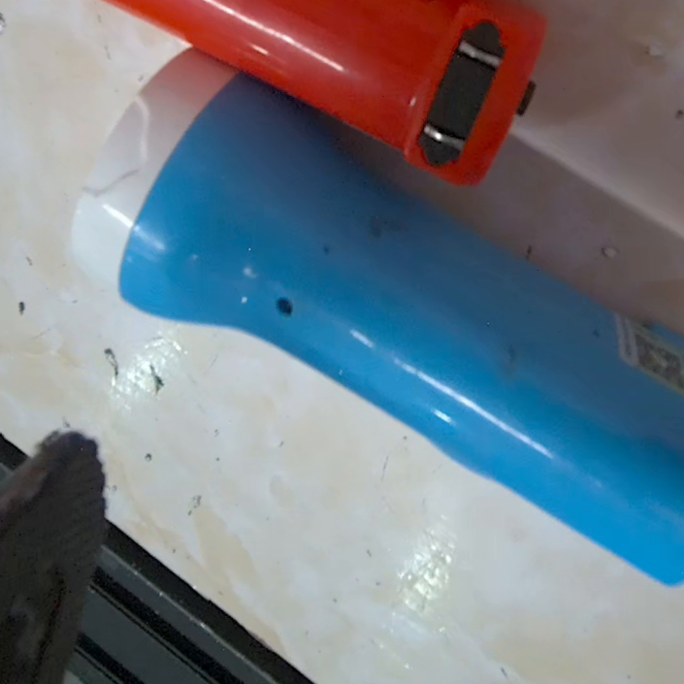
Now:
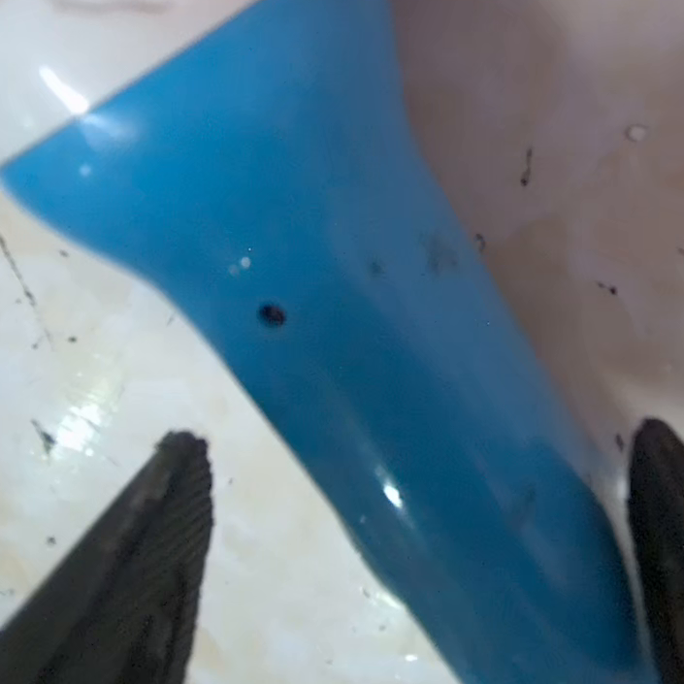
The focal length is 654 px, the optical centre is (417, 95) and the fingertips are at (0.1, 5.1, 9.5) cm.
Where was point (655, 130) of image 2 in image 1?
[623, 253]
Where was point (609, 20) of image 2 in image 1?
[597, 168]
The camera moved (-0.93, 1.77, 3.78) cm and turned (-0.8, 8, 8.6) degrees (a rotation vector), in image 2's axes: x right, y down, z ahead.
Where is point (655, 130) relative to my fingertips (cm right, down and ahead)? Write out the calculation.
Same point in image 1: (623, 253)
Lens distortion: small
With the camera's turn undone = (623, 253) rotated by (0.8, -8, -8.6) degrees = (546, 213)
Disparity in x = 546 - 655 = -109 px
Pixels from centre = 546 - 417 = 129 px
Depth = (focal length * move right - pixels from centre * move ahead) / disparity = (654 * (-0.93) - 129 * 3.78) / (-109) = (-608.22 - 487.62) / (-109) = -1095.84 / (-109) = 10.1 cm
Right of the camera = (x - centre x) * depth / focal length = (655 - 417) * 10.1 / 654 = 3.7 cm
Down from the camera = (y - centre y) * depth / focal length = (130 - 95) * 10.1 / 654 = 0.5 cm
From the fingertips = (right, down, depth) - fingertips = (3.7, 0.5, 10.1) - (0.1, 5.1, 9.5) = (3.6, -4.6, 0.6) cm
If I closed now, would that point be between the fingertips? no
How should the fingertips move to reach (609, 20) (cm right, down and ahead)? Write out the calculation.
Same point in image 1: (597, 168)
Lens distortion: small, but non-square pixels can throw off triangulation
Depth by eye: about 9.6 cm
Right of the camera = (x - centre x) * depth / focal length = (609 - 417) * 9.6 / 654 = 2.8 cm
Down from the camera = (y - centre y) * depth / focal length = (20 - 95) * 9.6 / 654 = -1.1 cm
From the fingertips = (right, down, depth) - fingertips = (2.8, -1.1, 9.6) - (0.1, 5.1, 9.5) = (2.7, -6.2, 0.1) cm
If I closed now, would that point be between the fingertips? no
